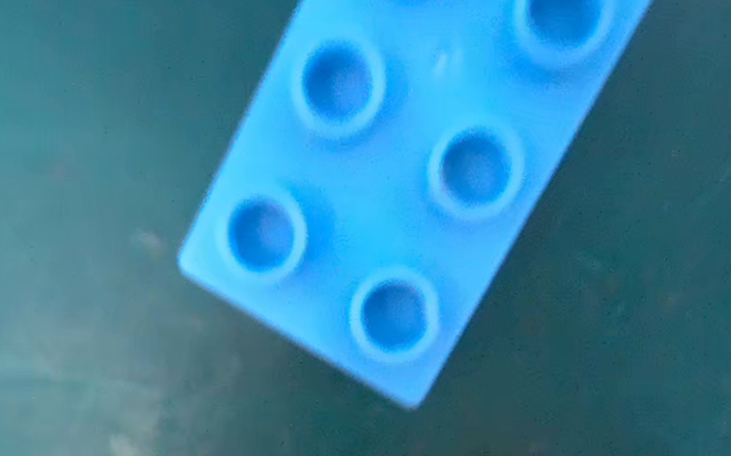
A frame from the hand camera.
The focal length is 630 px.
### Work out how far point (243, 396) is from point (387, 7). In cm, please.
roughly 5.2 centimetres

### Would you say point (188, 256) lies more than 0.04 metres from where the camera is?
Yes

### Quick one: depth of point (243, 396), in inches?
3.5 inches or so.

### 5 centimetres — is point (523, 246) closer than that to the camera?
No

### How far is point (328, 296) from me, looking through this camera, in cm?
Depth: 7.1 centimetres.

